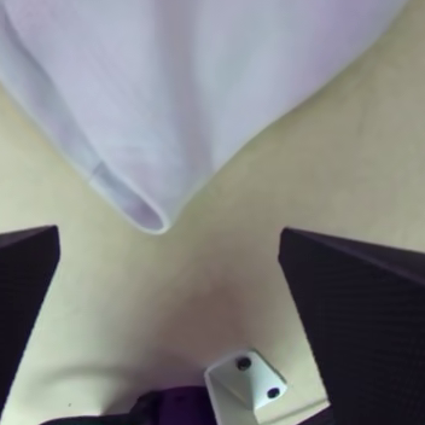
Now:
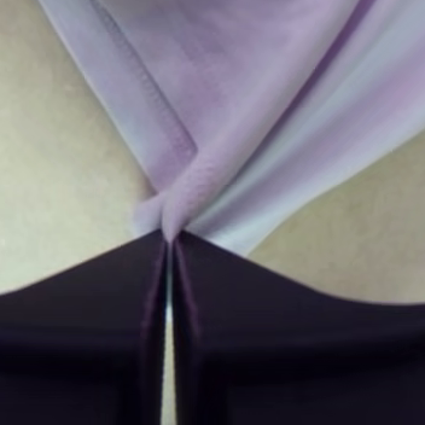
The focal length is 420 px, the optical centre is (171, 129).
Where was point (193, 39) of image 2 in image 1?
out of view
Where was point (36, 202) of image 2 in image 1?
out of view
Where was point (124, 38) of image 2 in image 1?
out of view
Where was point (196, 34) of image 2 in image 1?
out of view
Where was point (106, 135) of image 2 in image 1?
out of view
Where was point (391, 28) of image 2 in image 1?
out of view
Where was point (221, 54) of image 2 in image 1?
out of view
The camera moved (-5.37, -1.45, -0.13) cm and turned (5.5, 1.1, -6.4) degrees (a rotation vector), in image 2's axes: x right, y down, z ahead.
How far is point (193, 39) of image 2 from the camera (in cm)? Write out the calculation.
Same point in image 1: out of view, so can't triangulate
Estimated depth ≈ 12.5 cm
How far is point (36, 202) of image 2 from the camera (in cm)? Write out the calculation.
Same point in image 1: out of view, so can't triangulate
Estimated depth ≈ 12.6 cm
